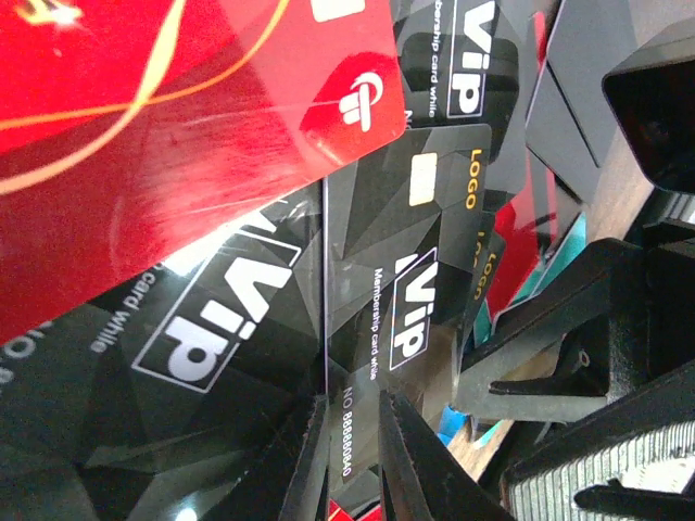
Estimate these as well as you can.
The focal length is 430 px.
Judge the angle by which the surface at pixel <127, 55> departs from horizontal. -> 3 deg
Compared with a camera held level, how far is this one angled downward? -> 42 deg
